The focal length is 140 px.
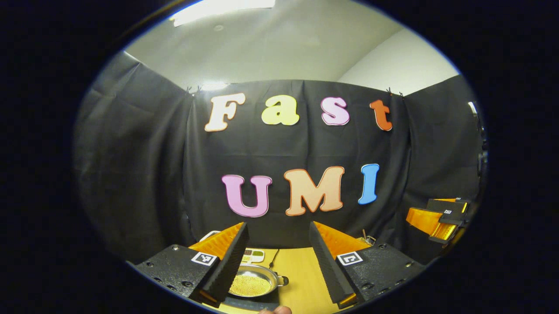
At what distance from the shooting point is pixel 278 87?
2.678ft

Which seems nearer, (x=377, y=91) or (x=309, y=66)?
(x=377, y=91)

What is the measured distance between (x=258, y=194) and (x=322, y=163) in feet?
1.300

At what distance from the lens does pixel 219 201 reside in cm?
77.8

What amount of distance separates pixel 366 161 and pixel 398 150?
25.4 cm

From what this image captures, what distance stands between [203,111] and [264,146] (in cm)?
57.6

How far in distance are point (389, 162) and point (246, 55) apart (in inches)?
58.35

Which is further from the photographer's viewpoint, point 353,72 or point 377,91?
point 353,72

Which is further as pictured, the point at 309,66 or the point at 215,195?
the point at 309,66

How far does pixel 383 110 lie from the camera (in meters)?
0.682

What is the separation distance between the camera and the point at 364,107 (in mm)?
717

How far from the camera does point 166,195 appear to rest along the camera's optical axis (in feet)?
2.110

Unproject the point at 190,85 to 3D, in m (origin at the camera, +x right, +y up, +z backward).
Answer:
(-0.877, 0.820, -0.972)

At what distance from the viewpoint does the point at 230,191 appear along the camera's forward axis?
77.0 centimetres

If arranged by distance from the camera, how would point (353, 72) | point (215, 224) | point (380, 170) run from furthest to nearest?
point (353, 72) → point (215, 224) → point (380, 170)

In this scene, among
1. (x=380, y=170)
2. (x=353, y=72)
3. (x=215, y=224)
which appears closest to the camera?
(x=380, y=170)

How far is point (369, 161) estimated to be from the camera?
695mm

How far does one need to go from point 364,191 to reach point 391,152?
0.327 metres

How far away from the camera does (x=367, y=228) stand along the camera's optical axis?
671mm

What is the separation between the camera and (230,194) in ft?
2.524

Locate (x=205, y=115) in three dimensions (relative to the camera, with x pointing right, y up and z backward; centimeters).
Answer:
(-52.8, 35.2, -84.9)

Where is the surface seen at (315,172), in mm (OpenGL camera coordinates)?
(190, -80, -718)

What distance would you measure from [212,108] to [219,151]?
37.0cm
